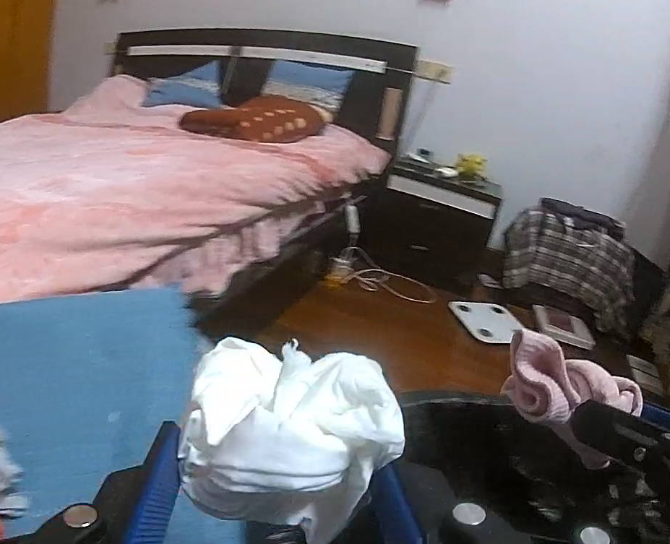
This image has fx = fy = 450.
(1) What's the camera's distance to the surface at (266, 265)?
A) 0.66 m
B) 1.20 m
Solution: B
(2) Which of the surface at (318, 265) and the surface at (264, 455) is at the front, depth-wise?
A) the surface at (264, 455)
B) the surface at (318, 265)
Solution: A
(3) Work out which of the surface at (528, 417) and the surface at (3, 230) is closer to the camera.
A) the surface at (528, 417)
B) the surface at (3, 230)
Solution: A
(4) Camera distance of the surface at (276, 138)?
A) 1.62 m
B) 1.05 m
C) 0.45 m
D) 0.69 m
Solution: A
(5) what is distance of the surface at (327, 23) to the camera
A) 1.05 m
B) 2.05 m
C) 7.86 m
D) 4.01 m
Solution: B
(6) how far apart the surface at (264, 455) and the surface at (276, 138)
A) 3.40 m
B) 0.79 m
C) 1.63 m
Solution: C
